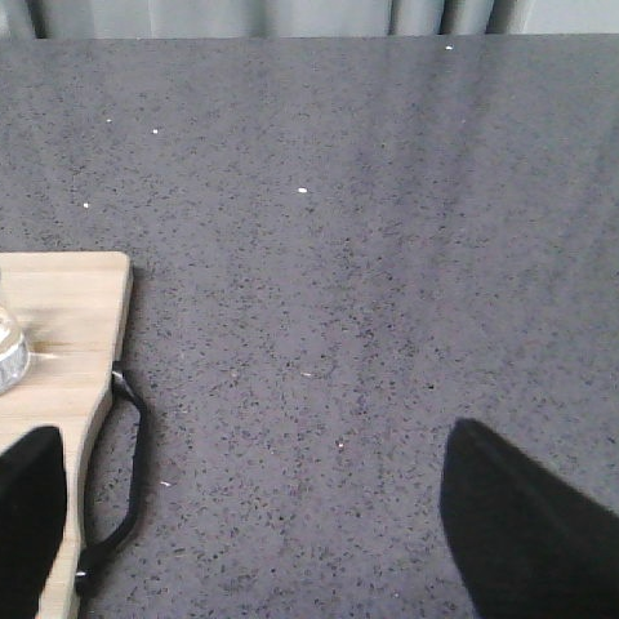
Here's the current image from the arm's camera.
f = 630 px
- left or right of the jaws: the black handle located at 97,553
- Left.
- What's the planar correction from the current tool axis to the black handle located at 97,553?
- Left 0.068 m and down 0.121 m.
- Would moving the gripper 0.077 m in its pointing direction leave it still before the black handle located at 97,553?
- Yes
